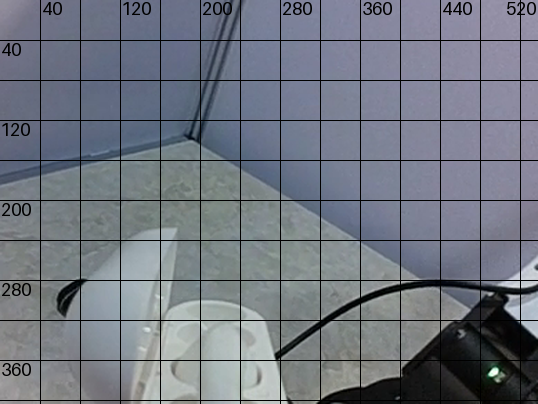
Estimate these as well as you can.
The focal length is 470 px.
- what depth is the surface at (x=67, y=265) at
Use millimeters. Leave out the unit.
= 535
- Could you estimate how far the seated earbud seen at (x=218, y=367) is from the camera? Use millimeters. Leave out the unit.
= 71
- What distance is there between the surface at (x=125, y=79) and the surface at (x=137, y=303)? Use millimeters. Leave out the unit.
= 792
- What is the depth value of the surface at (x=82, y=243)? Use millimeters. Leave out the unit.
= 582
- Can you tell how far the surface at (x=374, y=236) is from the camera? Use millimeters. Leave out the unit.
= 927
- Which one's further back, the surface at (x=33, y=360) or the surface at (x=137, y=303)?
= surface at (x=33, y=360)
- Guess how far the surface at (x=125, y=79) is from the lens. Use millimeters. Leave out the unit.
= 792
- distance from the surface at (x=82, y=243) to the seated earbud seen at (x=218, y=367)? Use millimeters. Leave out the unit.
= 564
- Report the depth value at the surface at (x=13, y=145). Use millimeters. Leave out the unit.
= 647
